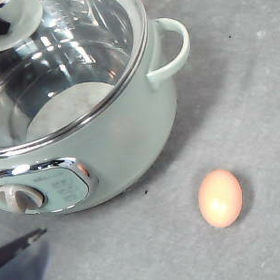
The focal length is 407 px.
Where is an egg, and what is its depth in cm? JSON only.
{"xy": [219, 198], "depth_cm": 38.5}
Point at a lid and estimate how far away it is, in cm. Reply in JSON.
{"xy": [30, 53], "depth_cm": 45.2}
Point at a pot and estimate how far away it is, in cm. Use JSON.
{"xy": [84, 139], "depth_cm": 34.0}
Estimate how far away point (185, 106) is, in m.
0.490
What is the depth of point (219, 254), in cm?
39.6
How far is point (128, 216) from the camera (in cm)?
43.1
